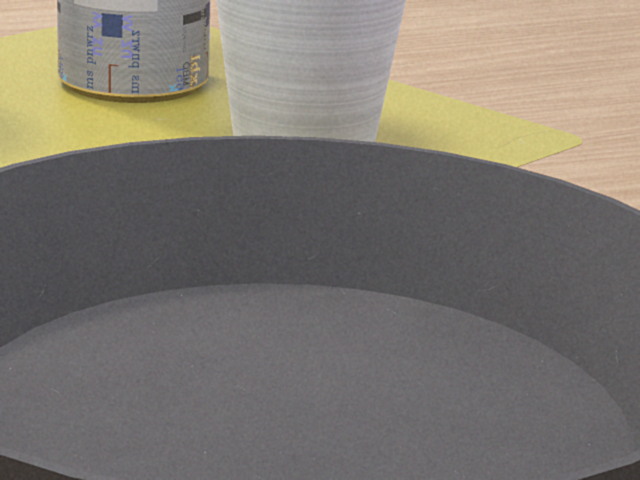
The segment joining the surface at [331, 3] and the surface at [497, 374] has a length of 18.1 centimetres.
In camera coordinates, the surface at [61, 155] has a depth of 55.5 centimetres.
The range from the camera to the surface at [331, 3] is 64.1 centimetres.
From the viewpoint of this photo, the surface at [197, 145] is 57.5 centimetres away.
